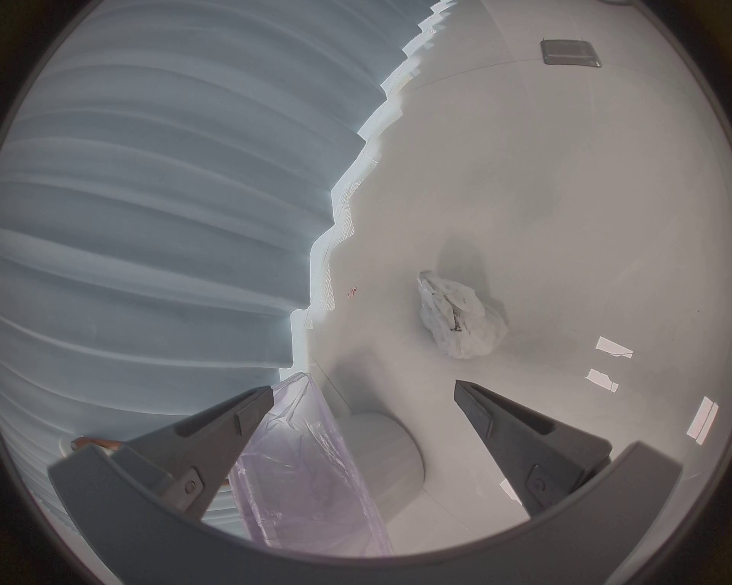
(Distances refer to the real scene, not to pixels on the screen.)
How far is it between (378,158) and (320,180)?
0.552 feet

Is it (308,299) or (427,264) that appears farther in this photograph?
(308,299)

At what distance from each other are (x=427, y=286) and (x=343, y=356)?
29.9cm

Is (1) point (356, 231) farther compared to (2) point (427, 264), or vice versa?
(1) point (356, 231)

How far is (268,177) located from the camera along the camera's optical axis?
378mm

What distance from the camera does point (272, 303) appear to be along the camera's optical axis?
0.472m

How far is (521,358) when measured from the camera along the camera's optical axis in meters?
0.178

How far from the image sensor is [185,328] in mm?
374

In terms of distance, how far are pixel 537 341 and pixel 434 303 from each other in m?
0.130

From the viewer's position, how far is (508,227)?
0.216 metres

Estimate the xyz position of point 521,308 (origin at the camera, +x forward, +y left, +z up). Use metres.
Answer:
(0.190, -0.181, -0.018)

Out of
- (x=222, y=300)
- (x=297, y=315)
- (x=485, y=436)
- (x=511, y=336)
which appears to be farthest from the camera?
(x=297, y=315)

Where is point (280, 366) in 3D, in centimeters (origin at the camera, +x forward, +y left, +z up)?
(52.3, 24.3, -21.5)

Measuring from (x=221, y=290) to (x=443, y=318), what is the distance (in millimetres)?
441

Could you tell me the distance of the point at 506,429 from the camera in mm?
54

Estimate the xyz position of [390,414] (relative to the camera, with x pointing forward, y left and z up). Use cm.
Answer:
(30.2, -4.4, -20.9)

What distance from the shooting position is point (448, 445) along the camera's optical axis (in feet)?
0.691

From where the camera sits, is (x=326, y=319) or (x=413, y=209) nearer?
(x=413, y=209)

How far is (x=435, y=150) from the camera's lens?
12.91 inches

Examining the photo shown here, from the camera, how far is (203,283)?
347 millimetres

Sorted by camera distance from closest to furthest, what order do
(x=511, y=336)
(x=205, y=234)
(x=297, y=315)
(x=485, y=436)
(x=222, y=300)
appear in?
(x=485, y=436)
(x=511, y=336)
(x=205, y=234)
(x=222, y=300)
(x=297, y=315)

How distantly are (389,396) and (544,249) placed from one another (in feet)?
1.036

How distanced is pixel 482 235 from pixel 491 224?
20 mm
